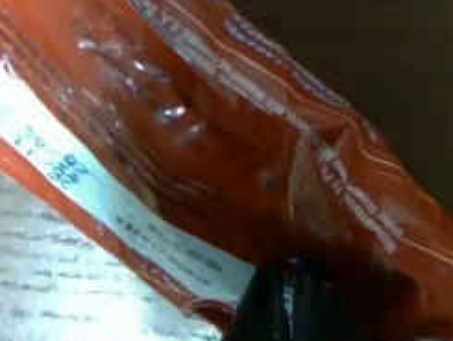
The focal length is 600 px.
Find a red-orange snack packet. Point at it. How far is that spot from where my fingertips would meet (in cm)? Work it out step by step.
Where the fingertips would meet: pixel (274, 313), depth ~ 9.5 cm
Red-orange snack packet: pixel (102, 76), depth ~ 8.8 cm
Forward = object depth - fingertip depth = 8.8 - 9.5 = -0.7 cm
Right of the fingertips ~ -2.5 cm
Down from the fingertips ~ -3.7 cm
Straight-line distance = sqrt(forward**2 + right**2 + down**2) = sqrt((-0.7)**2 + (-2.5)**2 + (-3.7)**2) = 4.5 cm
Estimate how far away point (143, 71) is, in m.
0.087
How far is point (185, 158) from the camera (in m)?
0.089
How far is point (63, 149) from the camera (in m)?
0.091
